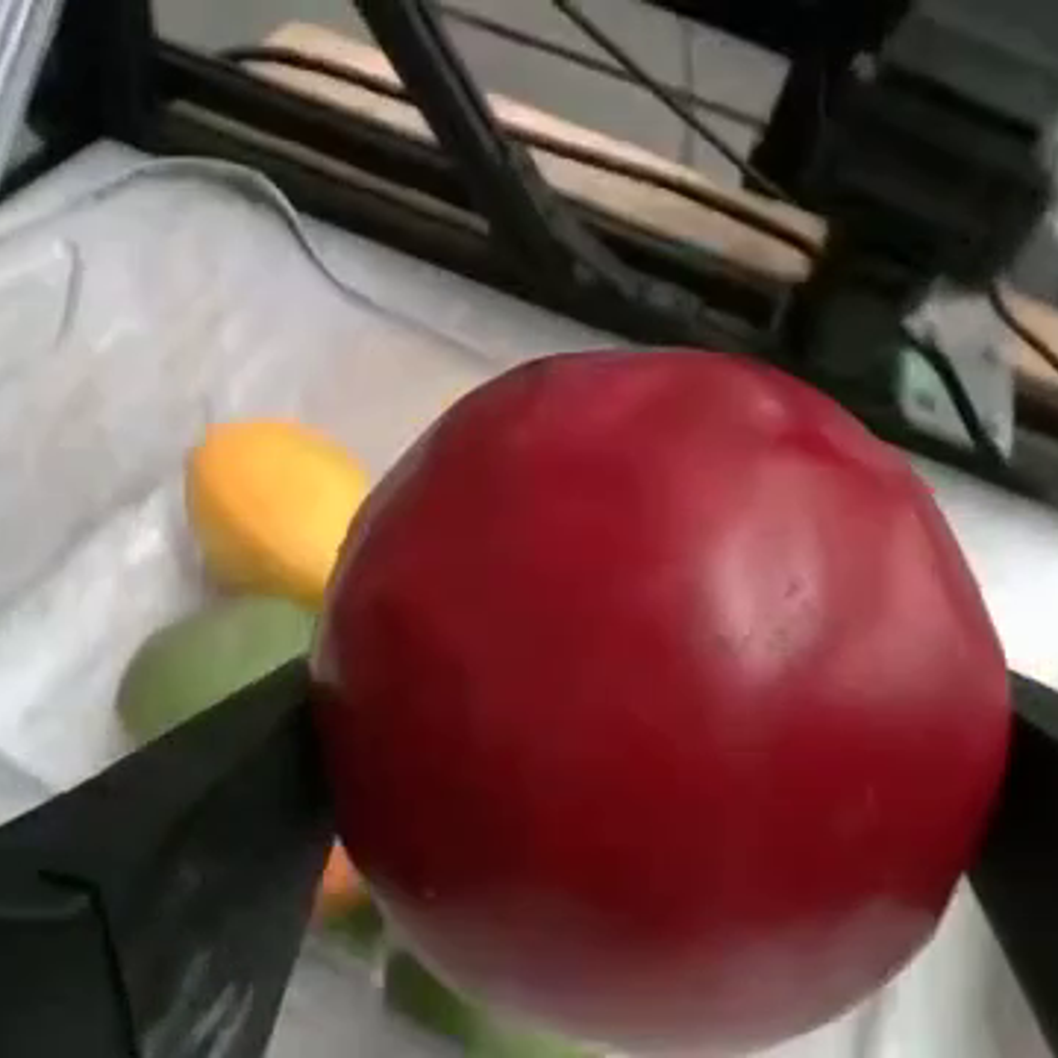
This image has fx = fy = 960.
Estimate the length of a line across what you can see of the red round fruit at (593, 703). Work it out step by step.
Physical size ≈ 6.1 cm
Edge pixels: (321, 703), (1009, 703)
Size in the image = 1009 − 321 = 688 px
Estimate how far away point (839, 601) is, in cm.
7.5
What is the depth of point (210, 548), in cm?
30.5
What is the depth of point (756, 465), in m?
0.08
